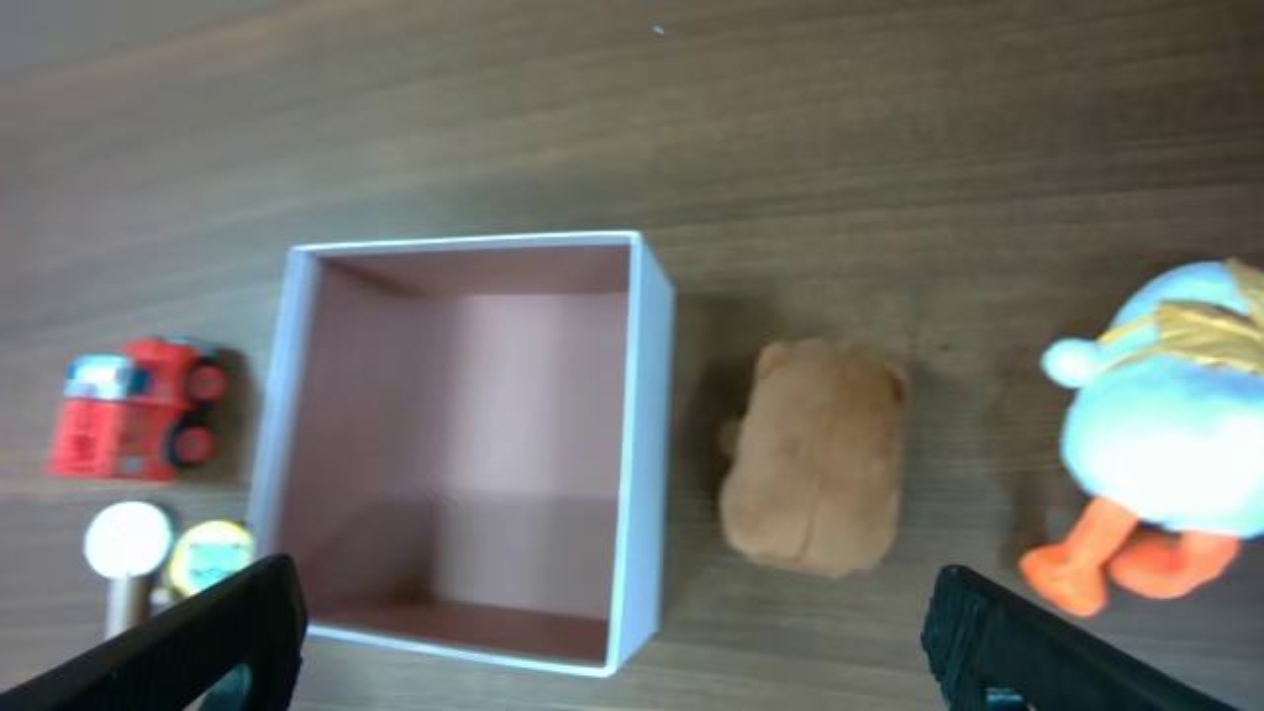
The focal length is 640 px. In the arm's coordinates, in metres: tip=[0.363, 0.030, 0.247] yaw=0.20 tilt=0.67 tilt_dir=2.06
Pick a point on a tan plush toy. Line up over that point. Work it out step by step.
Tan plush toy: pixel (810, 496)
Going straight down, the gripper lands at: (726, 522)
Gap right in the image ≈ 0.036 m
Gap up in the image ≈ 0.012 m
Image right, in the arm's axes = (cos(yaw), sin(yaw)) = (cos(0.20), sin(0.20)) = (0.980, 0.199)
Image up, in the arm's axes = (-sin(yaw), cos(yaw)) = (-0.199, 0.980)
Move = gap right · image right + gap up · image up = 0.036 · (0.980, 0.199) + 0.012 · (-0.199, 0.980) = (0.033, 0.019) m
Goal = tip + move = (0.363, 0.030) + (0.033, 0.019) = (0.396, 0.049) m
Length of the move = √(0.033² + 0.019²) = 0.038 m
Lined up before moving (within 0.02 m)? 0.038 ≥ 0.02, so no
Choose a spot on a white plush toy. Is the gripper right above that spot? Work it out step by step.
White plush toy: pixel (1166, 415)
Going straight down, the gripper lands at: (726, 522)
Gap right in the image ≈ 0.174 m
Gap up in the image ≈ 0.044 m
Image right, in the arm's axes = (cos(yaw), sin(yaw)) = (cos(0.20), sin(0.20)) = (0.980, 0.199)
Image up, in the arm's axes = (-sin(yaw), cos(yaw)) = (-0.199, 0.980)
Move = gap right · image right + gap up · image up = 0.174 · (0.980, 0.199) + 0.044 · (-0.199, 0.980) = (0.162, 0.078) m
Goal = tip + move = (0.363, 0.030) + (0.162, 0.078) = (0.525, 0.108) m
Length of the move = √(0.162² + 0.078²) = 0.180 m
Lined up (within 0.02 m)? 0.180 ≥ 0.02, so no
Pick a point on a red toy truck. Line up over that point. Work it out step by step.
Red toy truck: pixel (143, 394)
Going straight down, the gripper lands at: (726, 522)
Gap right in the image ≈ -0.365 m
Gap up in the image ≈ 0.069 m
Image right, in the arm's axes = (cos(yaw), sin(yaw)) = (cos(0.20), sin(0.20)) = (0.980, 0.199)
Image up, in the arm's axes = (-sin(yaw), cos(yaw)) = (-0.199, 0.980)
Move = gap right · image right + gap up · image up = -0.365 · (0.980, 0.199) + 0.069 · (-0.199, 0.980) = (-0.371, -0.005) m
Goal = tip + move = (0.363, 0.030) + (-0.371, -0.005) = (-0.008, 0.025) m
Length of the move = √((-0.371)² + (-0.005)²) = 0.371 m
Lined up before moving (within 0.02 m)? 0.371 ≥ 0.02, so no
